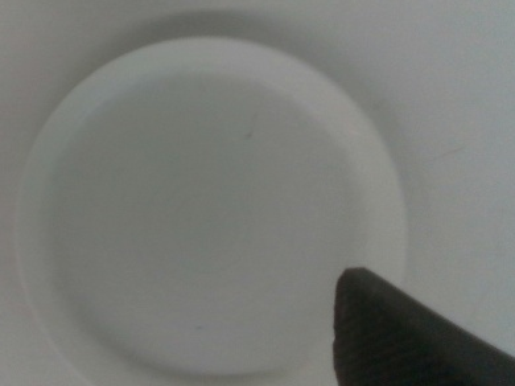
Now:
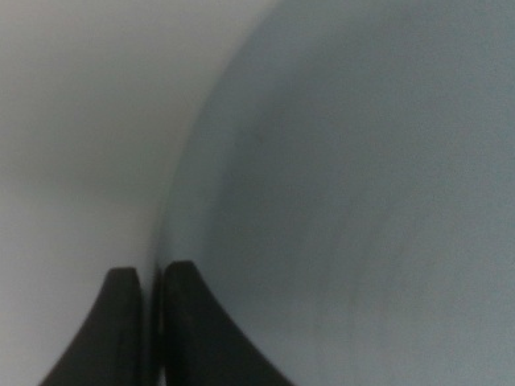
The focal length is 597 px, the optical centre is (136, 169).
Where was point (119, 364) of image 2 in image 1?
on the gripper
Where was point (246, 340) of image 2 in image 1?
on the gripper
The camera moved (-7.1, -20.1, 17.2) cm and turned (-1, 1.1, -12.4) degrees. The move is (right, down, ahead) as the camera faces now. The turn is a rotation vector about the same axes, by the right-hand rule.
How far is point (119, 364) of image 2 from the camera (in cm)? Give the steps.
In image 1: it moves with the camera, so can't triangulate
Depth by eye ≈ 8.4 cm
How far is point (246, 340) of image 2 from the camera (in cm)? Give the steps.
In image 1: it moves with the camera, so can't triangulate
Depth by eye ≈ 9.0 cm
